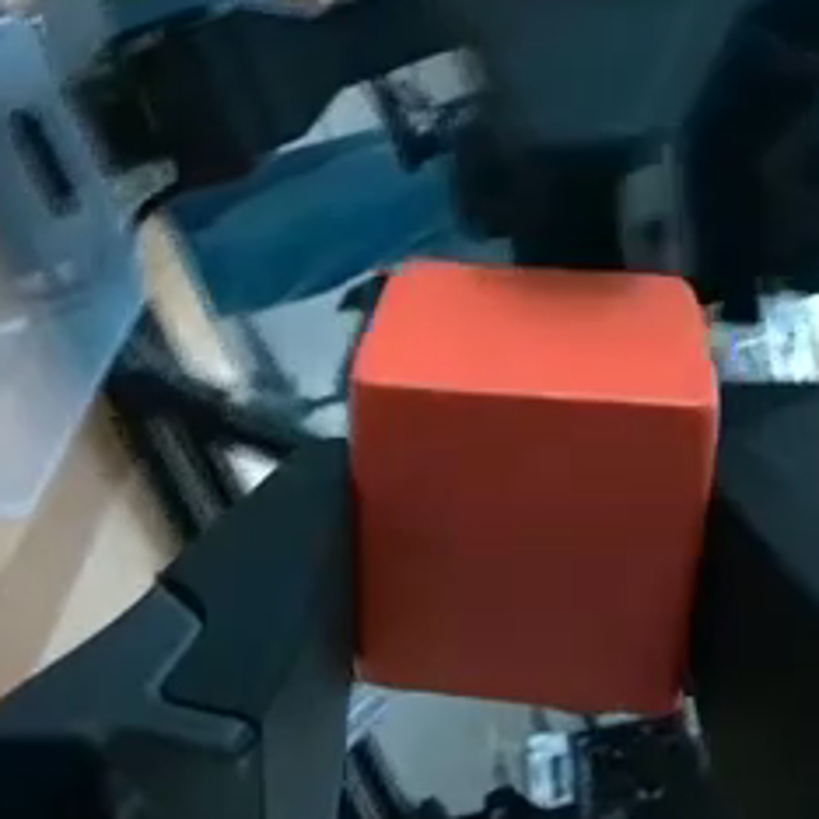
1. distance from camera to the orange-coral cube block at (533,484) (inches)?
The camera is 3.6 inches from the orange-coral cube block at (533,484).
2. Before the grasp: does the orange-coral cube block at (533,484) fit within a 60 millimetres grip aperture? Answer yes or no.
Yes
